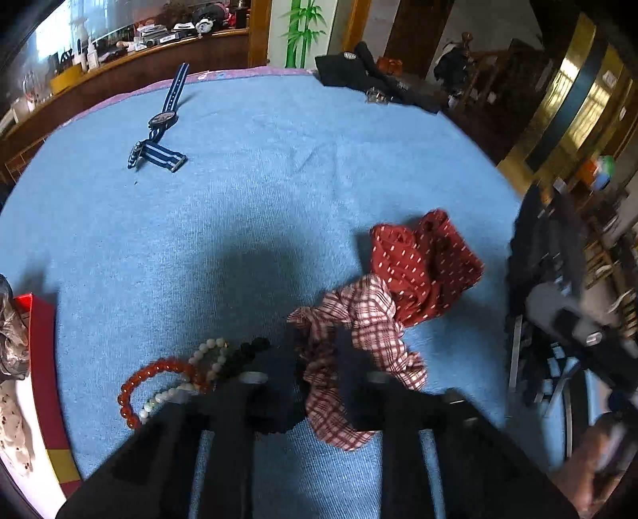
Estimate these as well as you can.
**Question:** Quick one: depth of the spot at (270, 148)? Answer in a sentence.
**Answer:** The spot at (270, 148) lies at roughly 231 mm from the camera.

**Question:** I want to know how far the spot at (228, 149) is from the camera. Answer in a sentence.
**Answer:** From where the picture was taken, the spot at (228, 149) is about 223 mm away.

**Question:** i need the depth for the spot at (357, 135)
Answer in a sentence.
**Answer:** The distance between the lens and the spot at (357, 135) is 271 mm.

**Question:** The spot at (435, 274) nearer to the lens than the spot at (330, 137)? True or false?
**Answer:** True

